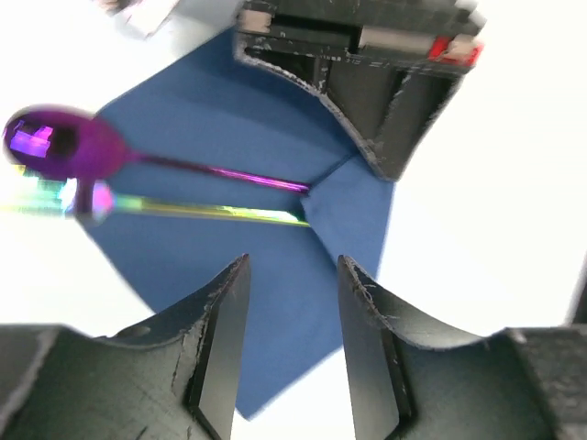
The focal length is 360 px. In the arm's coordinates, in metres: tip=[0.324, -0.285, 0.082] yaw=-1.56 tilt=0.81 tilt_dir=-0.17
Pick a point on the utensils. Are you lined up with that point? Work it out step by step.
Utensils: pixel (221, 173)
Going straight down, the gripper lands at: (271, 241)
Error right in the picture ≈ -0.030 m
Error up in the picture ≈ 0.041 m
Picture right, in the arm's axes = (cos(yaw), sin(yaw)) = (cos(-1.56), sin(-1.56)) = (0.011, -1.000)
Picture up, in the arm's axes = (-sin(yaw), cos(yaw)) = (1.000, 0.011)
Move = error right × picture right + error up × picture up = -0.030 × (0.011, -1.000) + 0.041 × (1.000, 0.011) = (0.041, 0.030) m
New position = tip + move = (0.324, -0.285) + (0.041, 0.030) = (0.365, -0.255) m
Distance to move = √(0.041² + 0.030²) = 0.051 m
Lined up (within 0.02 m)? 0.051 ≥ 0.02, so no
